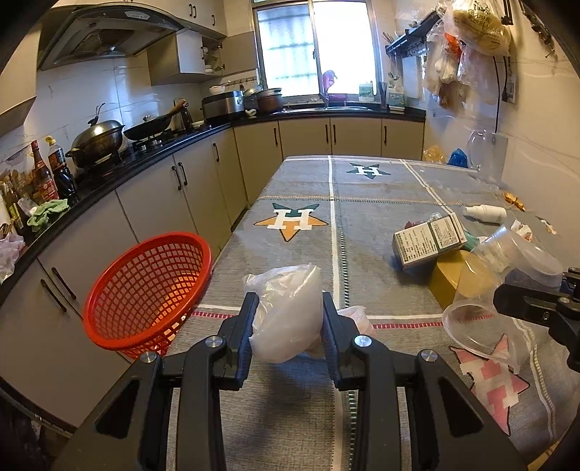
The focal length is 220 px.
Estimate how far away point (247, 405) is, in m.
0.124
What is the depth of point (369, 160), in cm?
54.6
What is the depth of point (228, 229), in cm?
156.8
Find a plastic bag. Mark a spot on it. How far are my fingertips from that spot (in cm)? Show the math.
Where the fingertips would meet: at (288, 298), depth ≈ 13.1 cm
Plastic bag: at (286, 324), depth ≈ 8.9 cm
Forward = object depth − fingertip depth = 8.9 − 13.1 = -4.2 cm
Right of the fingertips ≈ -0.1 cm
Down from the fingertips ≈ 0.0 cm
Straight-line distance = √(forward² + right² + down²) = √((-4.2)² + (-0.1)² + 0.0²) = 4.2 cm
